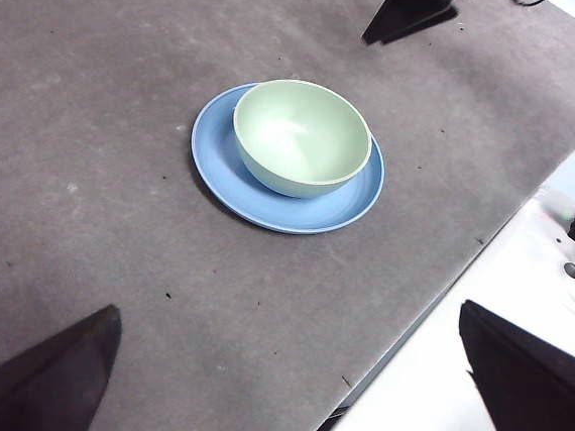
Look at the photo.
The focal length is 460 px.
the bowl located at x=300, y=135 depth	504 mm.
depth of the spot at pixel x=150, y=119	479 mm.
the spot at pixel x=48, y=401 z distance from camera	93 mm.
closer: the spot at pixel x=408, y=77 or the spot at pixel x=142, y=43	The spot at pixel x=142, y=43.
